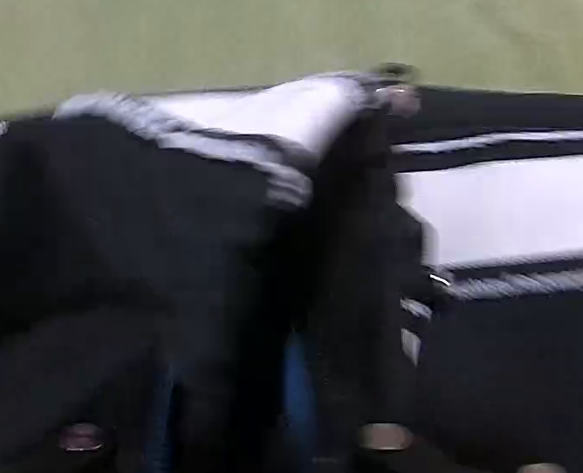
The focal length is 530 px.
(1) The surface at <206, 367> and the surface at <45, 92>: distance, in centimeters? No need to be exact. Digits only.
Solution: 18
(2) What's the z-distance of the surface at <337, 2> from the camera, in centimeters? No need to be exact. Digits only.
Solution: 23
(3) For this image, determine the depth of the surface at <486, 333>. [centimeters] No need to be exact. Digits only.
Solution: 13
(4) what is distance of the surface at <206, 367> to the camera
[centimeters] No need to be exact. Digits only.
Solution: 11
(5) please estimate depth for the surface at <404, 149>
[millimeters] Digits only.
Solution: 152
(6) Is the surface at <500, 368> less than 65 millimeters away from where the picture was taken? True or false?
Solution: false
